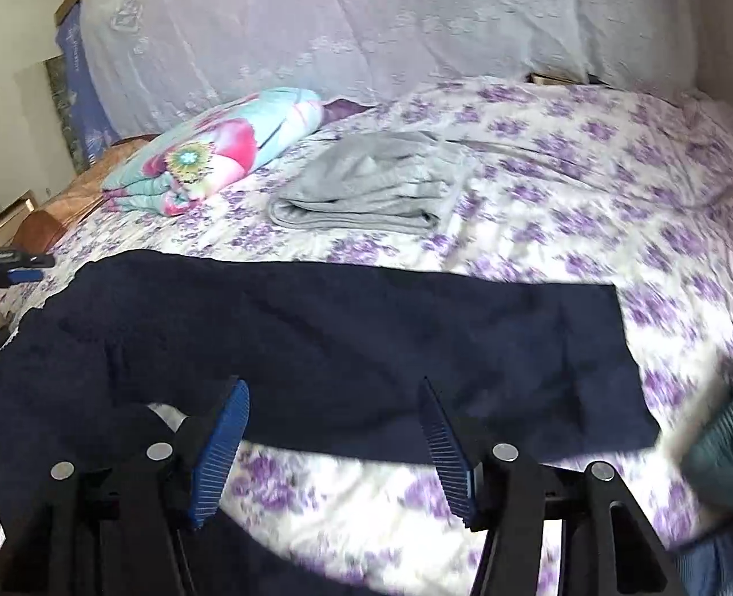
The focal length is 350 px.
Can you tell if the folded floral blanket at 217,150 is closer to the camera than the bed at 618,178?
no
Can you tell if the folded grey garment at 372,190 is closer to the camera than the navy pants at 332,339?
no
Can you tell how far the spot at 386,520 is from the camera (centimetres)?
approximately 17.5 cm
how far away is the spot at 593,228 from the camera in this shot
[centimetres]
approximately 35.3 cm
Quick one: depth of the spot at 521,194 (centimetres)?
approximately 42.2 cm
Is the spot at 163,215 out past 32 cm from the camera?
yes
